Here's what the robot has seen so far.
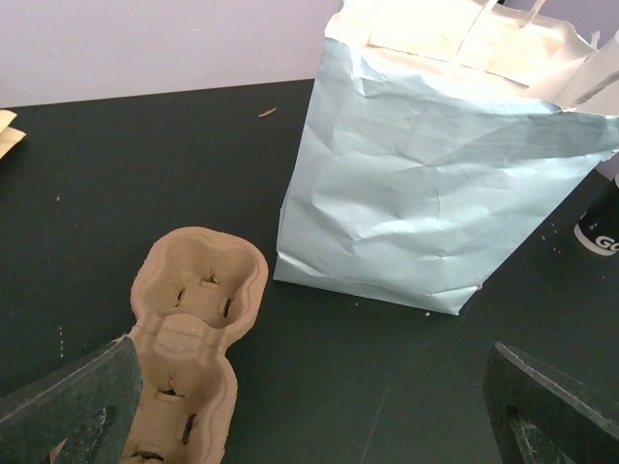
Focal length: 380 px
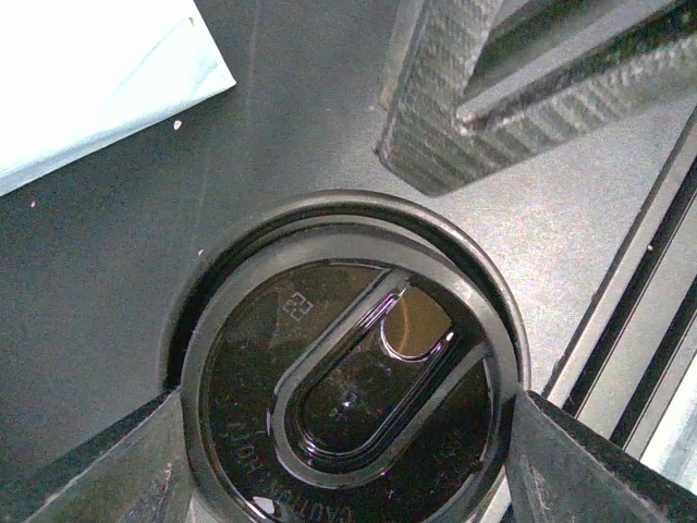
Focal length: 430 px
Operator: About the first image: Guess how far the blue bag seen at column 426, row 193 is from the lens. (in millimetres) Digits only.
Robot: 266
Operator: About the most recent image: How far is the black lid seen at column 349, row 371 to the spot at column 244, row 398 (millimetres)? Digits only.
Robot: 22
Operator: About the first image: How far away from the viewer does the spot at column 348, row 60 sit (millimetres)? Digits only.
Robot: 197
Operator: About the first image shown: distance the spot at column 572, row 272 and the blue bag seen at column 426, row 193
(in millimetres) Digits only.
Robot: 360
